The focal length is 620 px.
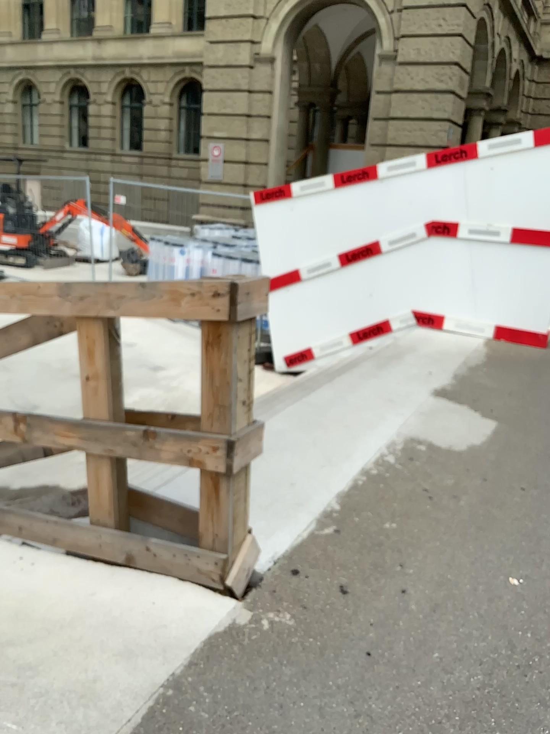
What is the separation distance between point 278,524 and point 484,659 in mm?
952

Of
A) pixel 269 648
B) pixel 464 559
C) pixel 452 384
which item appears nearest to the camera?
pixel 269 648

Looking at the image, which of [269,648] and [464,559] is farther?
[464,559]

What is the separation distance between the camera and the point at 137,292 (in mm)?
2031

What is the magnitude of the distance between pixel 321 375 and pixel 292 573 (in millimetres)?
2413

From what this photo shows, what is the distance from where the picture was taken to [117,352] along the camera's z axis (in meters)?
2.29

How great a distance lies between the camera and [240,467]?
210cm

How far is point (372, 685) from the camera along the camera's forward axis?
1840 mm

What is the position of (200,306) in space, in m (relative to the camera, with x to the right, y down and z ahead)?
(-0.24, -0.18, 1.94)

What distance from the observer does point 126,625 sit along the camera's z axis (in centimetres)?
200

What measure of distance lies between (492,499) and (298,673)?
154 cm

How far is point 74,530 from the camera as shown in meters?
2.45

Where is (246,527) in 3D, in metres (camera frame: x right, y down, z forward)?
(-0.11, 0.59, 2.25)

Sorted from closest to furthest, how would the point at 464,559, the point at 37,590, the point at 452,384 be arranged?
1. the point at 37,590
2. the point at 464,559
3. the point at 452,384

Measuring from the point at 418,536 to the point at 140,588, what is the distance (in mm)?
1172

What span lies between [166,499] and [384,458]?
4.46 feet

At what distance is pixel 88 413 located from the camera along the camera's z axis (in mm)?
2328

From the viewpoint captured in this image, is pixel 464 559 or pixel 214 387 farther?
pixel 464 559

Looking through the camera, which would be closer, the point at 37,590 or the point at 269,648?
the point at 269,648

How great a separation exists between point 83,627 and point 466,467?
2.14 meters

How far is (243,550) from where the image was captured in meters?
2.22

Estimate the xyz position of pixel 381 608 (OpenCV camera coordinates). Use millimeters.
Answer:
(369, 854, 2172)

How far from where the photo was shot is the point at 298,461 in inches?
126
